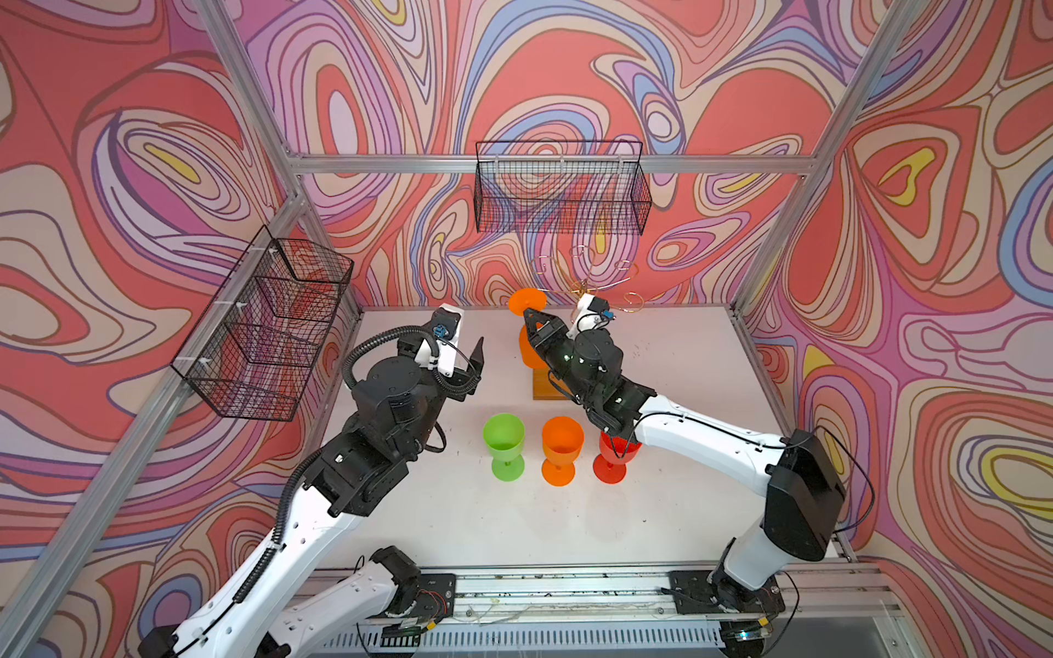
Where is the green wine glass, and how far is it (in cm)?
(505, 434), 83.8 cm
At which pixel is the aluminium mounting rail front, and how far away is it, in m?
(569, 613), 0.736 m
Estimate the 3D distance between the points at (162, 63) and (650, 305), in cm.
119.5
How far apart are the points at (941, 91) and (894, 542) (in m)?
0.788
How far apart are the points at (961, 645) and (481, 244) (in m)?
1.207
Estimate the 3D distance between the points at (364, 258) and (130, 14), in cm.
61.9
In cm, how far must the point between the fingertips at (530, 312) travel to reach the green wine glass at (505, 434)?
26.8
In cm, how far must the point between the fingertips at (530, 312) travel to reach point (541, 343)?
11.0
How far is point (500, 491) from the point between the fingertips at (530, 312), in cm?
41.0
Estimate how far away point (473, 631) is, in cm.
70.9
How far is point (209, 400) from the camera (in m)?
0.661
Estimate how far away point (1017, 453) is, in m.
0.548
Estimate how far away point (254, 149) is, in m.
0.833
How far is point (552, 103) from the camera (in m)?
0.860
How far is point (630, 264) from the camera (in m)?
1.188
